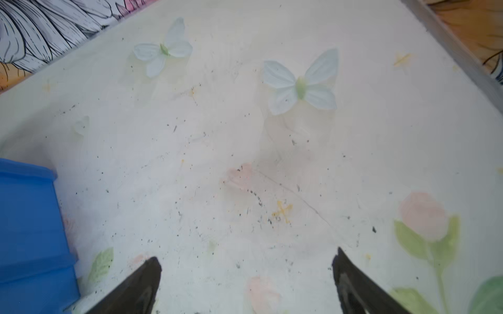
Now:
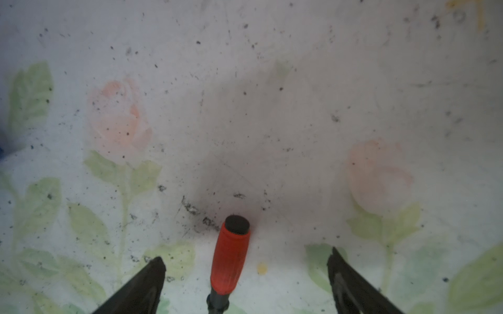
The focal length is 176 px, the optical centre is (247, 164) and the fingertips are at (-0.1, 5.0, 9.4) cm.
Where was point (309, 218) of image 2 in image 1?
out of view
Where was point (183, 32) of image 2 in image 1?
[171, 231]
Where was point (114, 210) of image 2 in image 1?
out of view
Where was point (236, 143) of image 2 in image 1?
[194, 282]
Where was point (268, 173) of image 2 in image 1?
[211, 298]
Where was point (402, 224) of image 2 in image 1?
out of view
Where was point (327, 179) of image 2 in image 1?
[240, 300]
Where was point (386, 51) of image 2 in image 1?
[253, 235]
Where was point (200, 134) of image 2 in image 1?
[178, 278]
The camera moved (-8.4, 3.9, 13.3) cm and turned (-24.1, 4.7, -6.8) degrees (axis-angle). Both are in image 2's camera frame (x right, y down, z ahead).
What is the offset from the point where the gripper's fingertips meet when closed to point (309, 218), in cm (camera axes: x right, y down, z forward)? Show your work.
In image 1: out of view, so can't triangulate
Depth by eye ≈ 10.8 cm
Right of the camera ≈ 3.8 cm
Down from the camera ≈ 3.1 cm
From the fingertips = (right, down, depth) − fingertips = (3.8, 3.1, 10.8) − (-0.1, 5.0, 9.4) = (3.9, -1.9, 1.4) cm
If I closed now, would that point be between the fingertips? no
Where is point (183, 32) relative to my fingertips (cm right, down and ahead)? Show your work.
In image 1: (171, 231)
Lens distortion: small, but non-square pixels can throw off triangulation
Depth by eye ≈ 9.8 cm
Right of the camera ≈ -3.5 cm
Down from the camera ≈ -6.9 cm
From the fingertips = (right, down, depth) − fingertips = (-3.5, -6.9, 9.8) − (-0.1, 5.0, 9.4) = (-3.4, -11.9, 0.4) cm
If I closed now, would that point be between the fingertips? no
